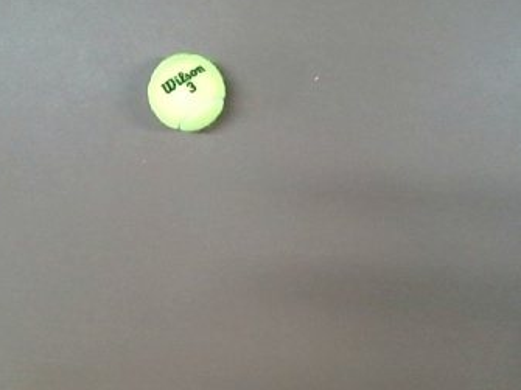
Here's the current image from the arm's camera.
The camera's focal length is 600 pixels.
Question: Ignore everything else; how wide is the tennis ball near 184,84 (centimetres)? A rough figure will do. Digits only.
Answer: 7

